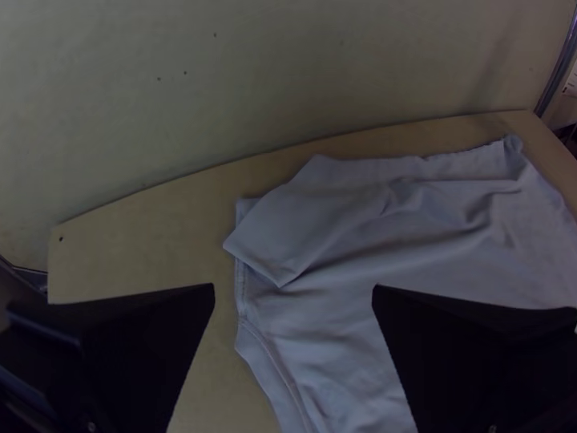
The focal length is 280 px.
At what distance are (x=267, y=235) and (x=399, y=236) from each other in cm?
14.9

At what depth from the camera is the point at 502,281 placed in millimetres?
264

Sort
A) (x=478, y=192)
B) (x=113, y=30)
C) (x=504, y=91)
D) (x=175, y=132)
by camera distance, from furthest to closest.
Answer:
(x=504, y=91) > (x=478, y=192) > (x=175, y=132) > (x=113, y=30)

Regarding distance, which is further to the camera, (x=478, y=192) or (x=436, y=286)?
(x=478, y=192)

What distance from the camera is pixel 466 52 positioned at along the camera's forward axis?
0.36 meters

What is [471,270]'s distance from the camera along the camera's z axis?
0.27 m

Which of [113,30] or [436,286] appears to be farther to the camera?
[436,286]

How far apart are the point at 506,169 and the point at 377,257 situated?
34.9 centimetres

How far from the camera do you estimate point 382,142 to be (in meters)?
0.40

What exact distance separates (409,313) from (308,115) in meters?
0.34

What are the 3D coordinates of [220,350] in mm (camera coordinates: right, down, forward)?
(-62, 121, 224)

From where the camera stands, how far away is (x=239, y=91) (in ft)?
0.97

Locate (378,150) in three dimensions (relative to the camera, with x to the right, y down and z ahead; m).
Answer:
(0.131, -0.097, 0.384)

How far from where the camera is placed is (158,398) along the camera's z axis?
0.194ft

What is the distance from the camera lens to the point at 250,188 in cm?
33.2

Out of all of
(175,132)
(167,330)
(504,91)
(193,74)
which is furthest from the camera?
(504,91)

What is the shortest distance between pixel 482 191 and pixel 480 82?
289 mm

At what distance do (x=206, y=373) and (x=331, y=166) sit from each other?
0.28 metres

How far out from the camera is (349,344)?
231 mm

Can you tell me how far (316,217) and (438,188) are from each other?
0.18m

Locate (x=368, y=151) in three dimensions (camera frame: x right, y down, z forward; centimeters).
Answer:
(11.4, -9.3, 37.9)

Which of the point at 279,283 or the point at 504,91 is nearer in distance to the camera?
the point at 279,283

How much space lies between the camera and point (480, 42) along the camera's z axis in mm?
345
